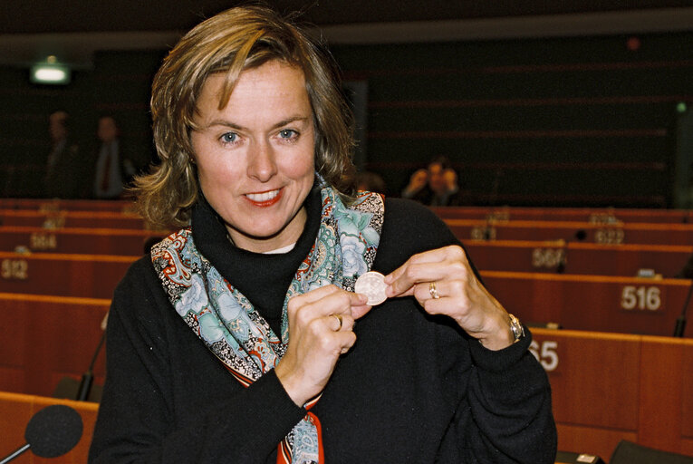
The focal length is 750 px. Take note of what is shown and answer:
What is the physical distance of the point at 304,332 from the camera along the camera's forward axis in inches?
43.6

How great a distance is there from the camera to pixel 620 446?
5.66 feet

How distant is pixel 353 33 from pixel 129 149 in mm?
4781

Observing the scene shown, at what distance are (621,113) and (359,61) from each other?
14.1ft

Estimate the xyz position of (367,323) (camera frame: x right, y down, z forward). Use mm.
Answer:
(37, 162, 1342)

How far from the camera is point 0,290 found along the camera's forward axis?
5.20 metres

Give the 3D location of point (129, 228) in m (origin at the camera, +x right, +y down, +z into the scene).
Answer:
(-2.12, -0.03, 7.38)

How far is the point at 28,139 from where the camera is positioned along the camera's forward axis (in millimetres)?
15344

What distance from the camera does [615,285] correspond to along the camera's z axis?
397 cm

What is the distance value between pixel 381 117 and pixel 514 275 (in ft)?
28.9

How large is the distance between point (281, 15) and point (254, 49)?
214mm

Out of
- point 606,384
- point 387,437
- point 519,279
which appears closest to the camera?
point 387,437

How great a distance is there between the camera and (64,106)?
1487 cm

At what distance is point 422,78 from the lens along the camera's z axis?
12.4 m

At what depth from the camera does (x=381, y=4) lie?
9828mm

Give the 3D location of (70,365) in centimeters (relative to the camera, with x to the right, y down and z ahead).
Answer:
(-126, 61, 344)

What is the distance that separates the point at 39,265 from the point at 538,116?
897 centimetres

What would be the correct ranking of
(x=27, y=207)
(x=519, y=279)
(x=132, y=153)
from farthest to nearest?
(x=132, y=153) → (x=27, y=207) → (x=519, y=279)

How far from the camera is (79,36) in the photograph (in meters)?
12.2

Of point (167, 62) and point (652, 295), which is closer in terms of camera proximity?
point (167, 62)

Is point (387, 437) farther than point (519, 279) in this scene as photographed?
No

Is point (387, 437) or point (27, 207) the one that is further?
point (27, 207)

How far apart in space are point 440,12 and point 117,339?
9454mm
